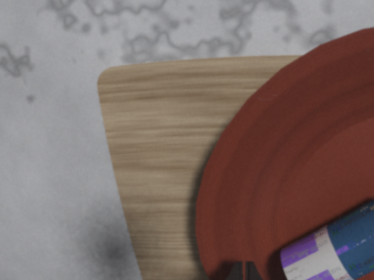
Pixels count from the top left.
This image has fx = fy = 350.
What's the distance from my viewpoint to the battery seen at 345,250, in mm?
147 millimeters
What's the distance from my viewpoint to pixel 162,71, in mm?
167 millimeters
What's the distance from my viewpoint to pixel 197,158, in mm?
181 millimeters
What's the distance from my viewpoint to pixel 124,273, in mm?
225 millimeters
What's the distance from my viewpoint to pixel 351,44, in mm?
126 millimeters
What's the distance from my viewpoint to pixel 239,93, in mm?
164 millimeters
